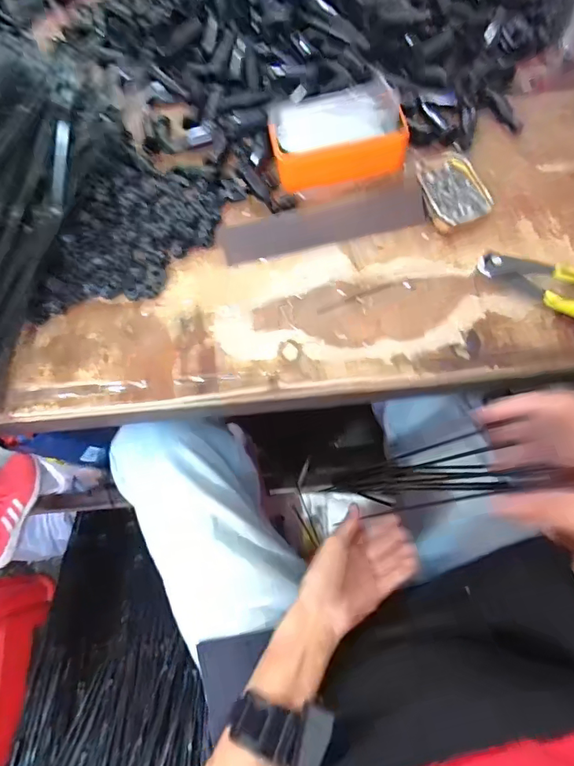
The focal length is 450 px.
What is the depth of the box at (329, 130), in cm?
49.9
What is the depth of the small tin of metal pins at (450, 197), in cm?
49.1
